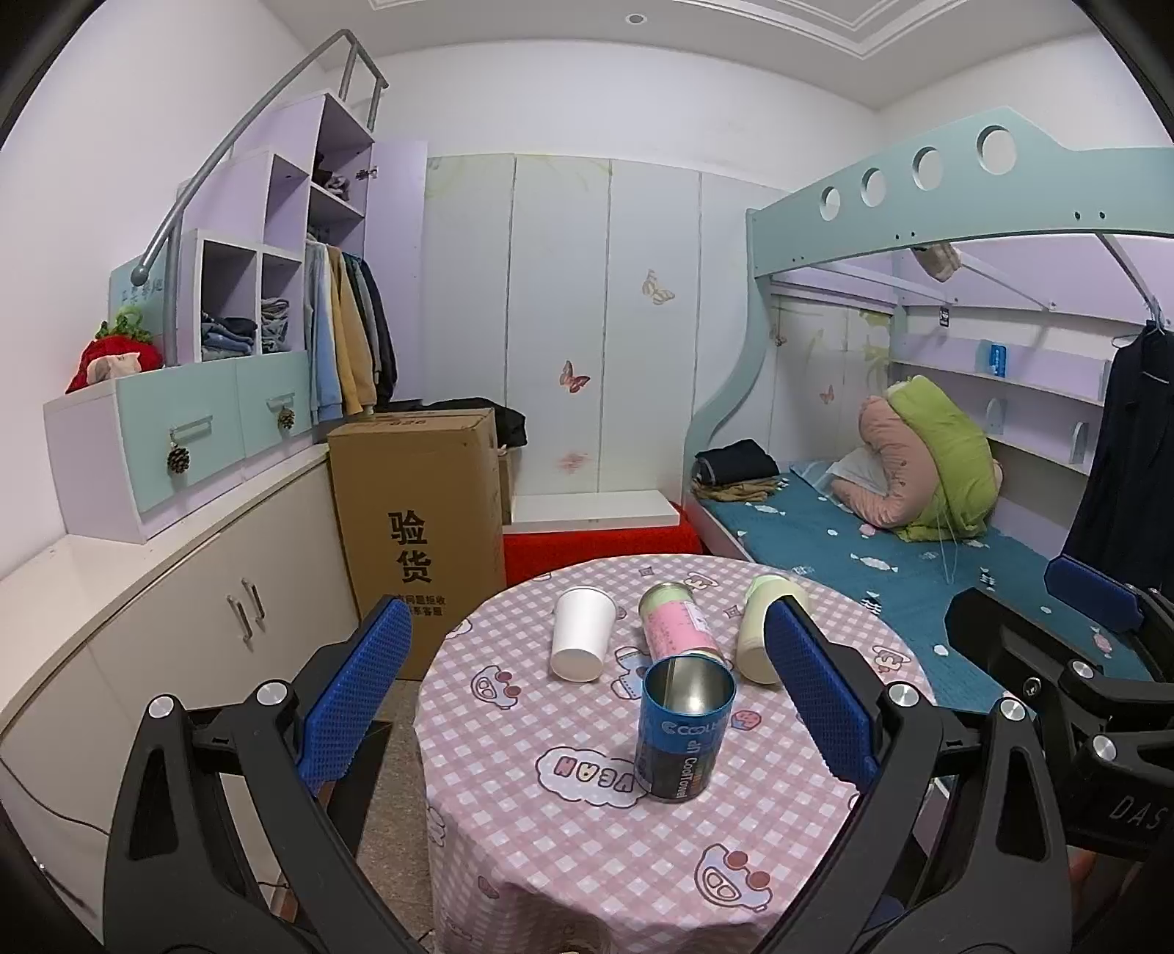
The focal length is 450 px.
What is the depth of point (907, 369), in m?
1.826
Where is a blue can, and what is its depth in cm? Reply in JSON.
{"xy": [687, 727], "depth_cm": 25.6}
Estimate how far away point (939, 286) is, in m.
1.479
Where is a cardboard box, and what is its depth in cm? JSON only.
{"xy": [419, 529], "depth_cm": 117.2}
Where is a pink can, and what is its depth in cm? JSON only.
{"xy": [679, 622], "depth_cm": 43.1}
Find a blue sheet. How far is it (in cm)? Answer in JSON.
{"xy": [918, 552], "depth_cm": 122.8}
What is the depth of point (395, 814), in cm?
79.8
